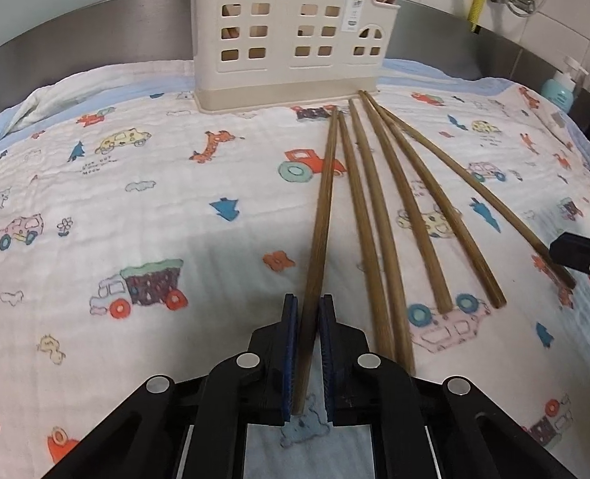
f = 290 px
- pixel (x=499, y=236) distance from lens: 17 cm
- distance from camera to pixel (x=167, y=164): 18 cm
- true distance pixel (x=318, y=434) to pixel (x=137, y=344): 9 cm
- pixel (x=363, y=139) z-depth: 21 cm
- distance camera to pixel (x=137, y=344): 11 cm
